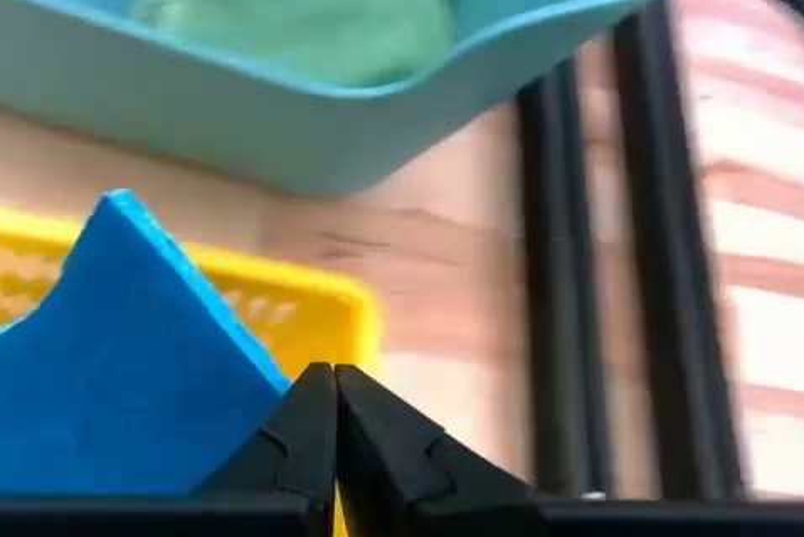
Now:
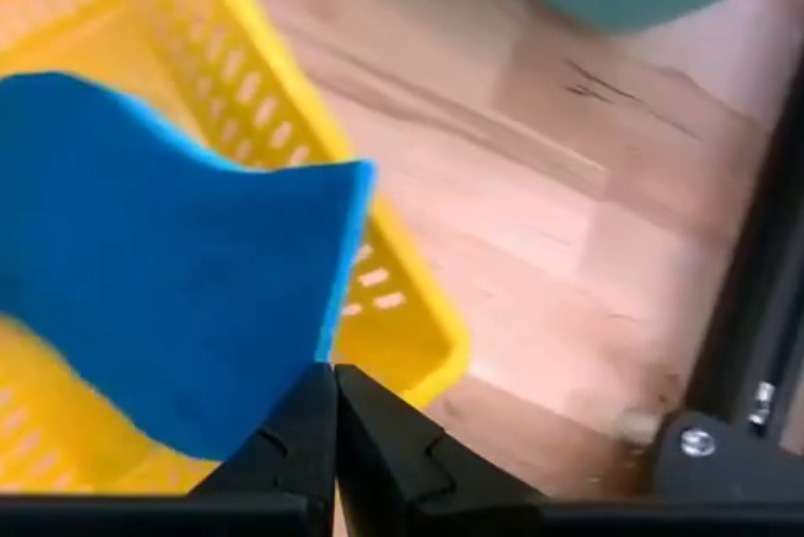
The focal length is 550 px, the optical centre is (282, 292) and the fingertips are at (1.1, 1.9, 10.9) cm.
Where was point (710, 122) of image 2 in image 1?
[465, 246]
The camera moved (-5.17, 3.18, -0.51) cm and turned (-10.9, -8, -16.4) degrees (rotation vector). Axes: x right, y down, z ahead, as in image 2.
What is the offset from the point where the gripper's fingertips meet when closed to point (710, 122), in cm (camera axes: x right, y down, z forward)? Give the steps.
Match in image 1: (465, 246)
Lens distortion: small
Without the rotation = (465, 246) rotated by (10.9, 8, 16.4) degrees = (582, 204)
Disparity in x = 582 - 710 = -128 px
Pixels from centre = 582 - 282 = 300 px
Depth = (focal length · move right - pixels from centre · move ahead) / disparity = (550 · (-5.17) - 300 · (-0.51)) / (-128) = (-2843.5 - (-153)) / (-128) = -2690.5 / (-128) = 21.0 cm
Right of the camera ≈ 16.5 cm
Down from the camera ≈ -6.6 cm
From the fingertips = (right, down, depth) - fingertips = (16.5, -6.6, 21.0) - (1.1, 1.9, 10.9) = (15.4, -8.5, 10.1) cm
If I closed now, would that point be between the fingertips? no
